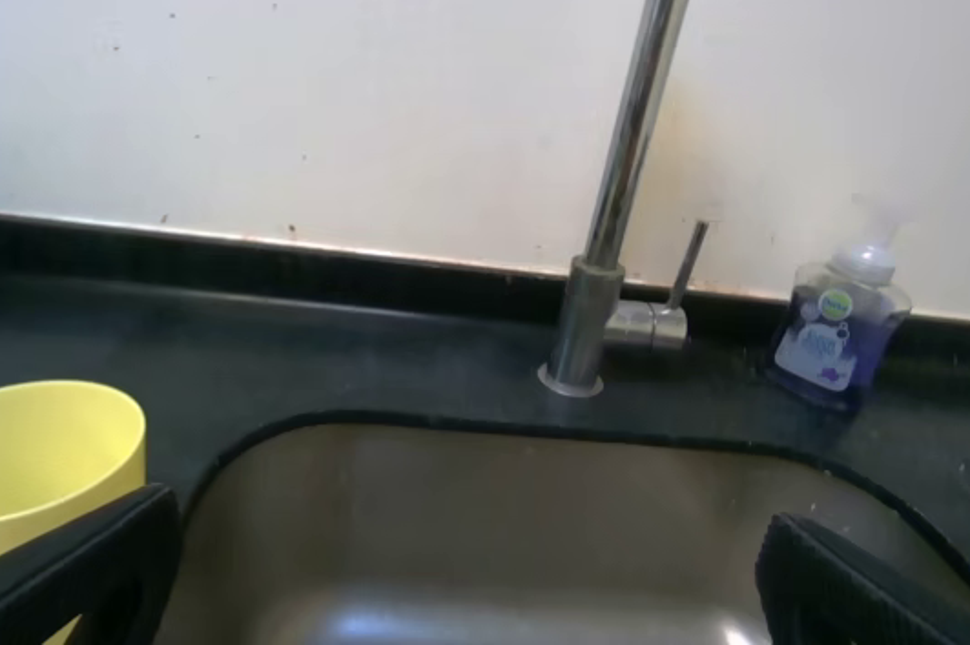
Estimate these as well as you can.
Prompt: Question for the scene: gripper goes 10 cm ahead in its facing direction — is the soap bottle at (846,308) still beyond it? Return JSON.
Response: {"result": true}

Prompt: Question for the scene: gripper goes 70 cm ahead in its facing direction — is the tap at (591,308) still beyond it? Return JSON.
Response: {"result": false}

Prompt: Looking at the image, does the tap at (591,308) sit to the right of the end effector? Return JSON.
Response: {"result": true}

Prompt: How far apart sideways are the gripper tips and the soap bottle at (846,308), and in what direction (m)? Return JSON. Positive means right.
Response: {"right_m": 0.264}

